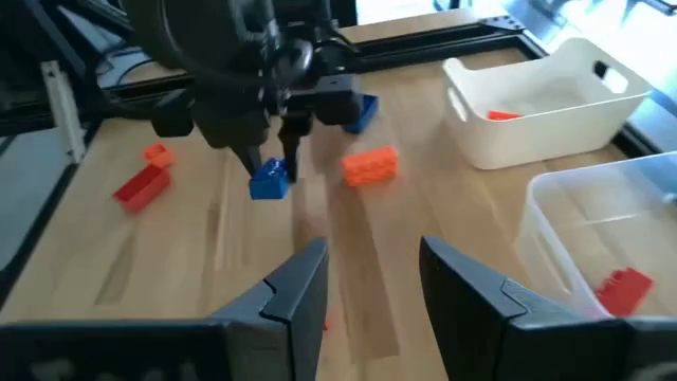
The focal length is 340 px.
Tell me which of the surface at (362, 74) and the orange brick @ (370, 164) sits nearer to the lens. the orange brick @ (370, 164)
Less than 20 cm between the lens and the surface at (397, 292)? no
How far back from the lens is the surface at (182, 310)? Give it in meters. about 0.339 m
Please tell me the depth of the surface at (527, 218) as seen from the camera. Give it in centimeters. about 30.5 cm
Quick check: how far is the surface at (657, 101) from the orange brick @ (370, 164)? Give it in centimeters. about 211.6 cm
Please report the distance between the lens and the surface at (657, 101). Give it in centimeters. about 174.9 cm
